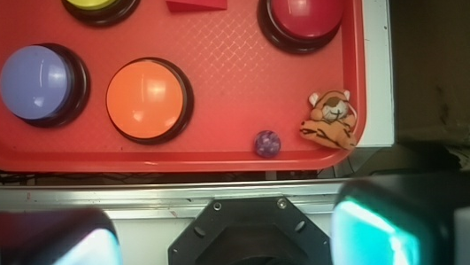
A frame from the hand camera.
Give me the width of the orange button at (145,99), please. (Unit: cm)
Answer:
7.9 cm
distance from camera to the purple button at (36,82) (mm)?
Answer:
269 mm
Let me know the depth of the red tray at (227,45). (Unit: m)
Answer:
0.308 m
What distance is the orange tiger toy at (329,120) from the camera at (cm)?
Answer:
28.4 cm
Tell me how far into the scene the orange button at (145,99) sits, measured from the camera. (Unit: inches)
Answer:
10.7 in
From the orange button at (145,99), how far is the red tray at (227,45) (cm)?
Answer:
10.3 cm
